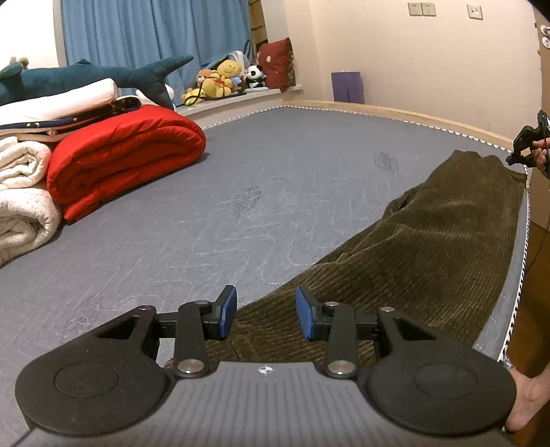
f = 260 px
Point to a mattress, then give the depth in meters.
<241, 193>, 0.617 meters

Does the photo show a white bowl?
no

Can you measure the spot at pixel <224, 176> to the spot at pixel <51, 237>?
~0.614 meters

